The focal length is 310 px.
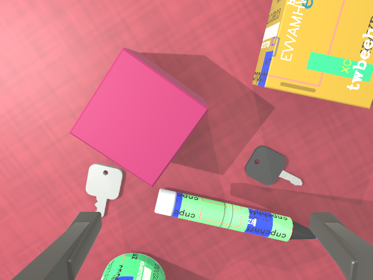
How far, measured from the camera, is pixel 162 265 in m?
0.264

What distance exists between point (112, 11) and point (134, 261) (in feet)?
0.616

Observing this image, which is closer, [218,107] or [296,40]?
[296,40]

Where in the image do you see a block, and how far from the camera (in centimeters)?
(140, 117), 17.6 centimeters

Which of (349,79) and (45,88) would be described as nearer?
(349,79)

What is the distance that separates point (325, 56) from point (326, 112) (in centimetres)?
5.9

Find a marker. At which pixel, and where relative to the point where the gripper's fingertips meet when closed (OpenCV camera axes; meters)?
(230, 216), offset (0.024, 0.019, 0.086)

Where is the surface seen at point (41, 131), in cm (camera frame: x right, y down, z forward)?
(-11.0, -0.6, 23.7)

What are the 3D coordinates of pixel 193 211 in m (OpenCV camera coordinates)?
(0.005, 0.053, 0.232)

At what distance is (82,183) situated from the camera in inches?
9.73

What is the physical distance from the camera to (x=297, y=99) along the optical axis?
0.761 ft

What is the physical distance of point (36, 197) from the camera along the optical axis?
25.0 centimetres

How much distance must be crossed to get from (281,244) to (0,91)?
250 millimetres

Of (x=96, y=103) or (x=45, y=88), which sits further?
(x=45, y=88)

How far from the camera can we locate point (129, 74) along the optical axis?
17.1 centimetres

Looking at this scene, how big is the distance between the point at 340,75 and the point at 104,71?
0.158 m

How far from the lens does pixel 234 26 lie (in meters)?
0.220

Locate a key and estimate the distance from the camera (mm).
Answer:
(269, 167), 241 mm

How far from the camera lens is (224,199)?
25.0 centimetres

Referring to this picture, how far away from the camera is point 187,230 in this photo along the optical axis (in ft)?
0.841
